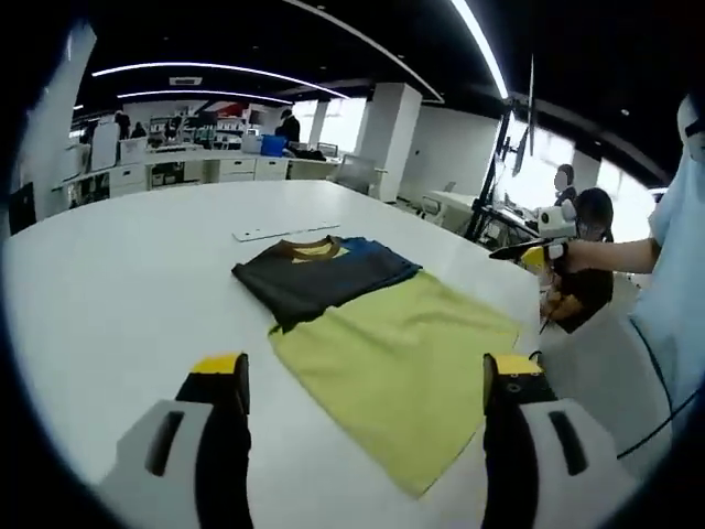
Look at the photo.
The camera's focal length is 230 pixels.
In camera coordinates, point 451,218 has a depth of 2.46 m.
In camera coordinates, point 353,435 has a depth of 0.16 m.
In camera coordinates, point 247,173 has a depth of 2.06 m.
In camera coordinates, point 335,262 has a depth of 0.43 m.
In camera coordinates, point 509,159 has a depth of 1.55 m.
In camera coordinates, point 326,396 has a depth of 0.20 m.
